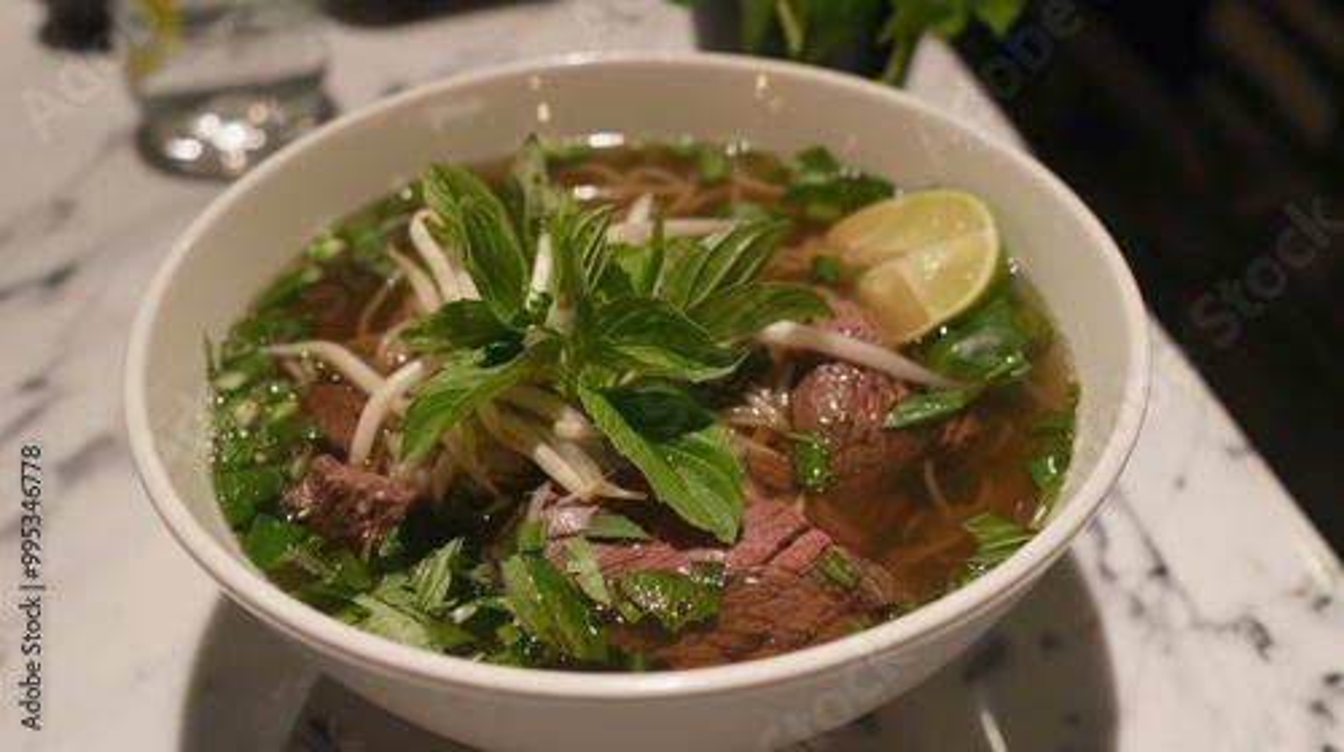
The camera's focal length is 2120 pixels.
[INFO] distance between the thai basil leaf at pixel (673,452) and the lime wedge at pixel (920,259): 11.1 cm
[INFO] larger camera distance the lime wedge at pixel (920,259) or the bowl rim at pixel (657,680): The lime wedge
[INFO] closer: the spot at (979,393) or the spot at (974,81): The spot at (979,393)
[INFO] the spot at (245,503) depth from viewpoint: 44.9 cm
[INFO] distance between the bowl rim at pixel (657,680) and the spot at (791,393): 11.9 cm
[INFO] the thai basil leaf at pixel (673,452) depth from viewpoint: 42.1 cm
